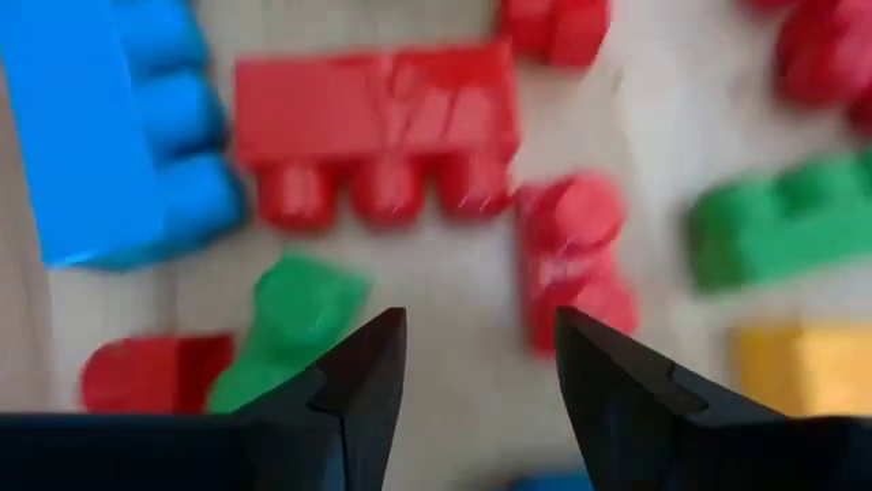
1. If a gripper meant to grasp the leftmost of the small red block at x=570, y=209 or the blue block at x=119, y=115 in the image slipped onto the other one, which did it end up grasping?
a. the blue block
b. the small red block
b
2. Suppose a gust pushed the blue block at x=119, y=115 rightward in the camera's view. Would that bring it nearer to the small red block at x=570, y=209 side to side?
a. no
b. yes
b
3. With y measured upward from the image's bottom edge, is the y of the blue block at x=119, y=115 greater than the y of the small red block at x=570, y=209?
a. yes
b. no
a
